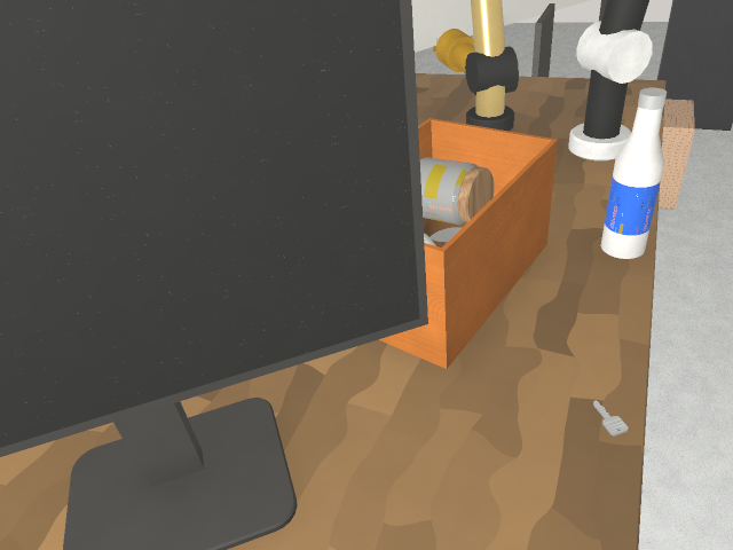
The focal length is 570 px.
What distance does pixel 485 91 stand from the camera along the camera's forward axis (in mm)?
1160

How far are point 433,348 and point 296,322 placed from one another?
0.222m

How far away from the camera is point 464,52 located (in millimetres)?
1328

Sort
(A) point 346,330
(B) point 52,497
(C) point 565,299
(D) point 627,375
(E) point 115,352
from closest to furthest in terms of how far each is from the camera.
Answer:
(E) point 115,352 < (A) point 346,330 < (B) point 52,497 < (D) point 627,375 < (C) point 565,299

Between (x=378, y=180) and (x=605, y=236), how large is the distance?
496 millimetres

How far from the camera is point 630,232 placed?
0.787m

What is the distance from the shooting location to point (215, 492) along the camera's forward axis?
1.855 ft

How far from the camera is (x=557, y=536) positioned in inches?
19.86

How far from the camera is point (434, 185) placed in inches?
29.25

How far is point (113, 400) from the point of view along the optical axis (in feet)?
1.612

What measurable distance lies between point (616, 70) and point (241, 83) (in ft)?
2.616

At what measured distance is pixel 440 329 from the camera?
0.647 metres

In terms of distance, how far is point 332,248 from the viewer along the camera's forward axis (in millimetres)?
478

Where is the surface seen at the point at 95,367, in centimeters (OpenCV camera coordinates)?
(-22.3, 7.6, 46.7)

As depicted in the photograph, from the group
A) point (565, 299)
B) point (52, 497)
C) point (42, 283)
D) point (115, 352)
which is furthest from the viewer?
point (565, 299)

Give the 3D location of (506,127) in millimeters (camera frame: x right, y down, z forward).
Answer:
(294, -308, 1189)

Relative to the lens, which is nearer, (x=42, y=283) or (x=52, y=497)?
(x=42, y=283)

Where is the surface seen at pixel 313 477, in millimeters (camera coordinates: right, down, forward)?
(-54, 206, 579)

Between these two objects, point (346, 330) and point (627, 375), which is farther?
point (627, 375)

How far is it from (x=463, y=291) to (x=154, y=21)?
1.393 feet

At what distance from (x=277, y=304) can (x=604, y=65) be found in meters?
0.768

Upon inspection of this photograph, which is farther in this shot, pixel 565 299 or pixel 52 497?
pixel 565 299

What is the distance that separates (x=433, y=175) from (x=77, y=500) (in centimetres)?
55.0
